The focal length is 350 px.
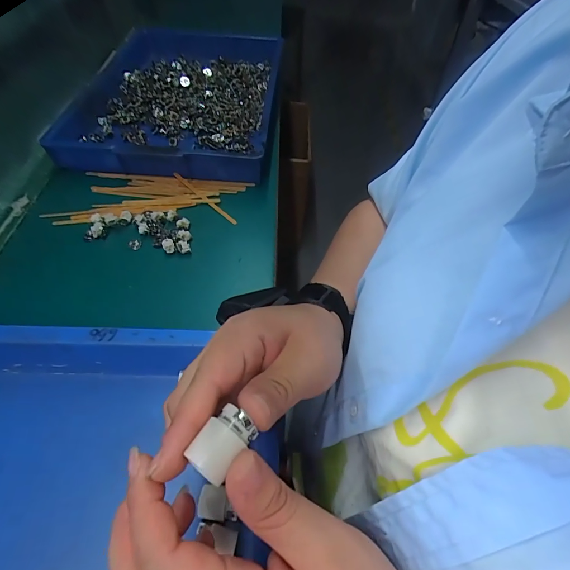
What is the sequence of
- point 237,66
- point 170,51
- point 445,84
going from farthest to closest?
point 445,84 → point 170,51 → point 237,66

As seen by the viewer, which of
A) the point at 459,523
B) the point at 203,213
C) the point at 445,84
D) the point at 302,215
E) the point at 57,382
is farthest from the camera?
the point at 445,84

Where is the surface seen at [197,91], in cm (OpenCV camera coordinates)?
(-15.0, -33.2, 59.9)

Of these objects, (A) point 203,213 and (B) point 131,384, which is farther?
(A) point 203,213

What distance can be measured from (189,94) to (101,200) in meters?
0.266

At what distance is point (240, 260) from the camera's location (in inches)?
15.65

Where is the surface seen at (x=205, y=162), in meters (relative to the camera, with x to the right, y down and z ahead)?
(-0.102, -0.157, 0.448)

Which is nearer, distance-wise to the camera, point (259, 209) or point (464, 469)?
point (464, 469)

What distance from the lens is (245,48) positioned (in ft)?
2.343

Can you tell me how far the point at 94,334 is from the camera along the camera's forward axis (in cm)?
28.8

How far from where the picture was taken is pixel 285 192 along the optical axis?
1.307m

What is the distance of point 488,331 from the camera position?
0.148 meters

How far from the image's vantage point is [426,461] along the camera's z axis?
158mm

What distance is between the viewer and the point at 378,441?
18.5cm

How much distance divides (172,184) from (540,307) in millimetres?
439

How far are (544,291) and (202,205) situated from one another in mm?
382

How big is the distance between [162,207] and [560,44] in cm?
39.6

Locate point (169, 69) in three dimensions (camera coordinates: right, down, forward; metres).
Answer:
(-0.213, -0.399, 0.643)

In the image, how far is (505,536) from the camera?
12.7 cm

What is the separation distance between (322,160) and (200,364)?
4.395ft

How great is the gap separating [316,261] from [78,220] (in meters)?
1.187

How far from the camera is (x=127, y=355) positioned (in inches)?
11.38

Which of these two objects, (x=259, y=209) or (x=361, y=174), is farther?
(x=361, y=174)
